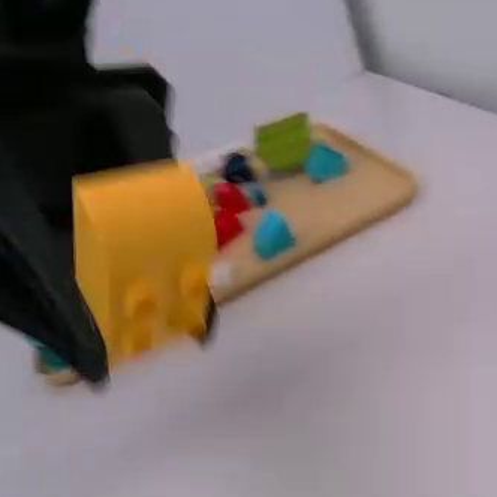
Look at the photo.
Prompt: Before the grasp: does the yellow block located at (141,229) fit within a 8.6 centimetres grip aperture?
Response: yes

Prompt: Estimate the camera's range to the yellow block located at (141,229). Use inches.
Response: around 5.6 inches

